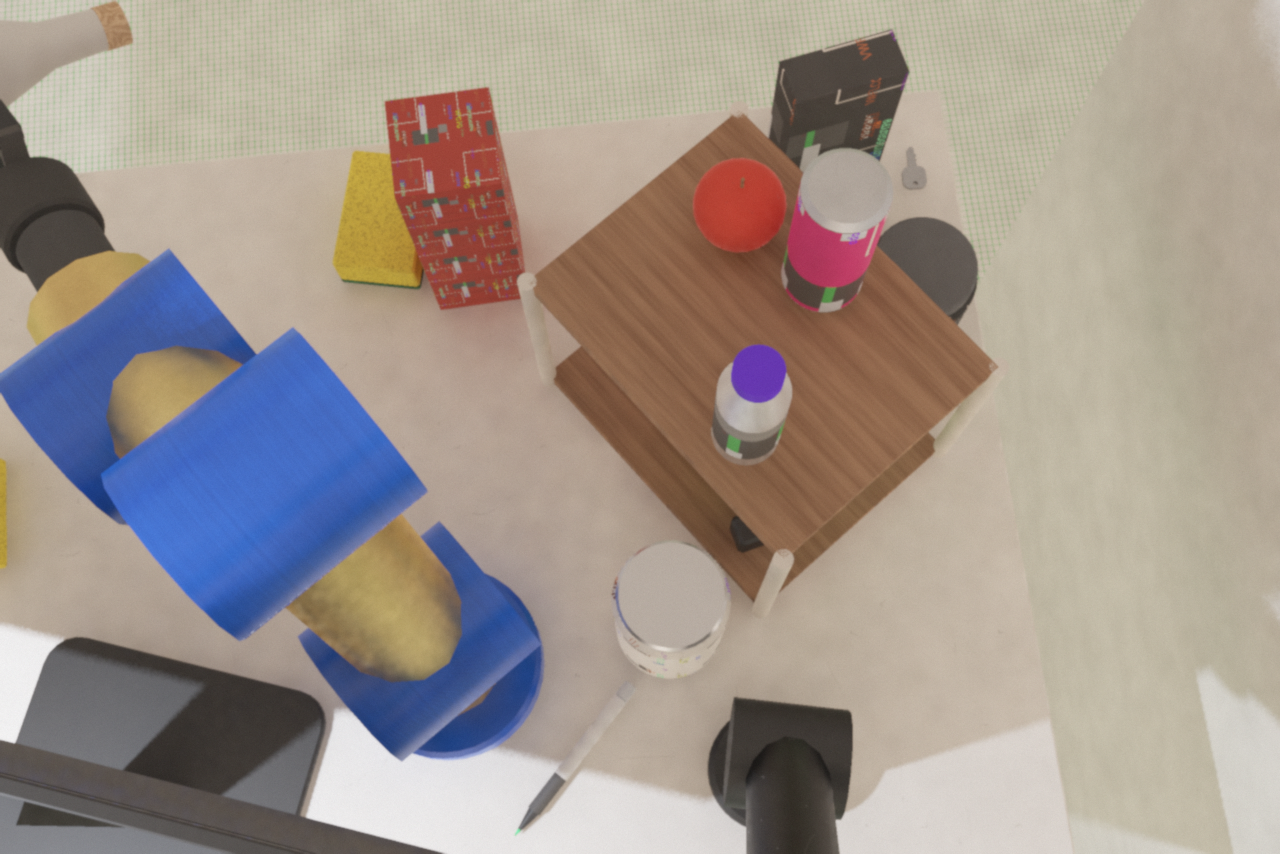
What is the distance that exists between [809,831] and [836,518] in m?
0.362

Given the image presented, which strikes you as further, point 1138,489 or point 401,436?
point 1138,489

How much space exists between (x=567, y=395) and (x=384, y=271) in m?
0.175

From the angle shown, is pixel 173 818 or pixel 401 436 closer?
pixel 173 818

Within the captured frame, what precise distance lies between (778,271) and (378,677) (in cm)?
36.5

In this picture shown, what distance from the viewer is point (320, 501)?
26.16 inches

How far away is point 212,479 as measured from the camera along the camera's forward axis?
0.653m

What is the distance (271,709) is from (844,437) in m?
0.476

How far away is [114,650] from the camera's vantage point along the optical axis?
1.066m

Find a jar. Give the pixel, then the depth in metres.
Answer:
[670,608], 0.937 metres

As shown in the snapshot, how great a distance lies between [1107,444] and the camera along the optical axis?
1301mm

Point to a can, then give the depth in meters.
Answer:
(835, 228), 0.801 meters

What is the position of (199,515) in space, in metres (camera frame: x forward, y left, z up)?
(0.649, 0.201, -0.040)

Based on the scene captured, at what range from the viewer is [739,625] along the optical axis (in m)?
1.076

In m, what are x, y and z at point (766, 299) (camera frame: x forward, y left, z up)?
(0.929, -0.083, 0.084)

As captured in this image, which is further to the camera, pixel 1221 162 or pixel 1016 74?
pixel 1016 74

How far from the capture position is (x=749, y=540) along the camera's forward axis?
1.046 m

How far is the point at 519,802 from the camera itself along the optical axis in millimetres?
1041

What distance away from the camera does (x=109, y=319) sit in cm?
75.7
